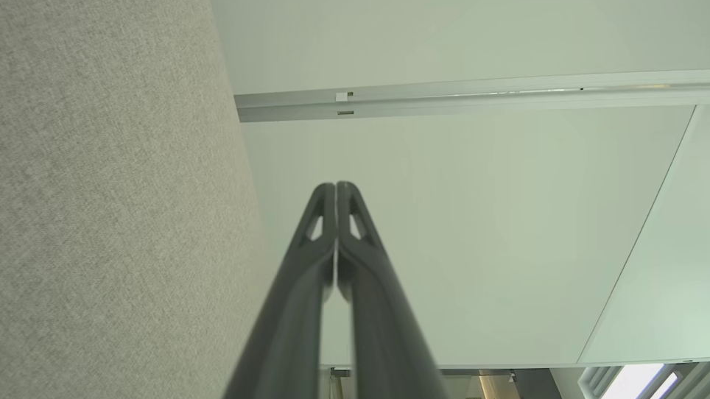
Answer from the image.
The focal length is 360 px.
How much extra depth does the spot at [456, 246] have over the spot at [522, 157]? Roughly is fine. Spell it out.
fifteen centimetres
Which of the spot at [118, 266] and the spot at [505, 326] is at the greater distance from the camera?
the spot at [505, 326]
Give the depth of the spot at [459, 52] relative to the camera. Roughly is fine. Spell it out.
sixty-nine centimetres
